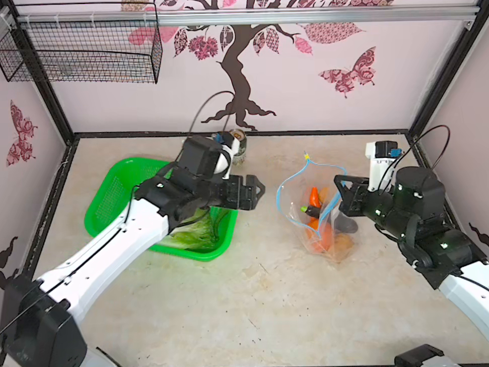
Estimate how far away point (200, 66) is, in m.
1.09
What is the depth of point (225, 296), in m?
0.90
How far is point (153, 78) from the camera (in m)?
0.89
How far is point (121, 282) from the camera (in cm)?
92.1
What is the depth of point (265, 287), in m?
0.91
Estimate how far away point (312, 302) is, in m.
0.88
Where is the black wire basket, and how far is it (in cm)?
(40, 44), 96.5 cm
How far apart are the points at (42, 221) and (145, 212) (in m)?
0.72
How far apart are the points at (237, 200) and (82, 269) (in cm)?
31.2
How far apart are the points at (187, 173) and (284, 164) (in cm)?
61.5
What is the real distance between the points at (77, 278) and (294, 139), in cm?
90.6
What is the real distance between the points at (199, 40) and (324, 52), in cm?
36.1
